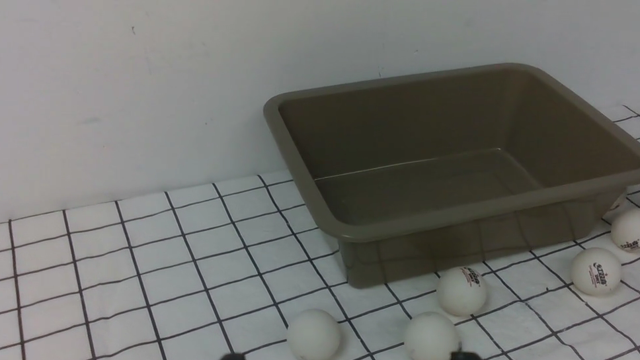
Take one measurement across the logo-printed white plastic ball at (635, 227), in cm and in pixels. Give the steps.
Actual size ≈ 3.9 cm
Endpoints: (635, 208), (635, 251)
Size in the image = 251 - 208 = 43 px
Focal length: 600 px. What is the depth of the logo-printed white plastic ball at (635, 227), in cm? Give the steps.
Depth = focal length * actual size / size in the image = 600 * 3.9 / 43 = 54.4 cm
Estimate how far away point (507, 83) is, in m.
0.650
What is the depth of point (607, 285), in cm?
49.6
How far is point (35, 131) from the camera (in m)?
0.528
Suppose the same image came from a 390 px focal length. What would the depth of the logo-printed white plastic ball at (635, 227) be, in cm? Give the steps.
Depth = focal length * actual size / size in the image = 390 * 3.9 / 43 = 35.4 cm
